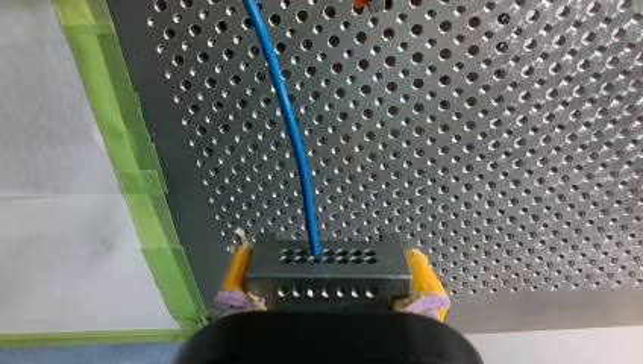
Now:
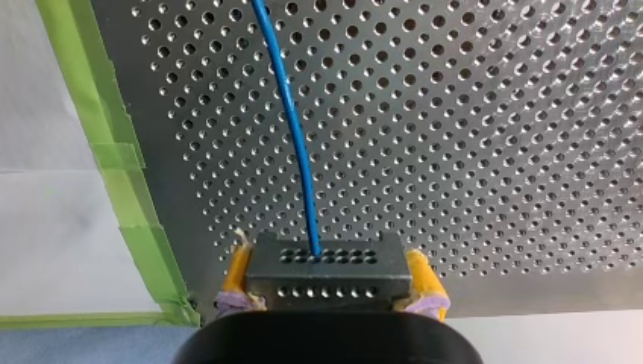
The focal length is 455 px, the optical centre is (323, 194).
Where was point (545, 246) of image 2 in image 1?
[553, 264]
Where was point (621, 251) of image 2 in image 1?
[628, 268]
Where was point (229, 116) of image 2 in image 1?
[247, 143]
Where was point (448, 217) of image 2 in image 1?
[457, 237]
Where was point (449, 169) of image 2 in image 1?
[457, 190]
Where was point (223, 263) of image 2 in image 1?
hidden
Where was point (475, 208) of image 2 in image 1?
[484, 228]
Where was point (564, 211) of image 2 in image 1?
[571, 230]
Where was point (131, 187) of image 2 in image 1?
[153, 210]
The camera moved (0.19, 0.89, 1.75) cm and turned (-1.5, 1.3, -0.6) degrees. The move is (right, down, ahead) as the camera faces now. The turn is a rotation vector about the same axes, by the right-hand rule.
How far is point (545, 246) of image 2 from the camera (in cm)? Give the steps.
Same point in image 1: (553, 264)
Lens distortion: small
With the camera's turn undone = (553, 264) rotated by (1.5, -1.3, 0.6) degrees = (539, 253)
Parallax in y = 253 − 246 = 7 px, too small to triangulate
Depth by eye ≈ 43.5 cm
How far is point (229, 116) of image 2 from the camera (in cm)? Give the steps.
Same point in image 1: (247, 143)
Lens distortion: small
With the camera's turn undone = (247, 143) rotated by (1.5, -1.3, 0.6) degrees = (237, 130)
Parallax in y = 130 − 116 = 14 px
Pixels from centre = 130 − 194 = -64 px
Depth = (focal length × move down − pixels from centre × move ahead) ÷ parallax = (455 × 0.89 − (-64) × 1.75) ÷ 14 = (404.95 − (-112)) ÷ 14 = 516.95 ÷ 14 = 36.9 cm
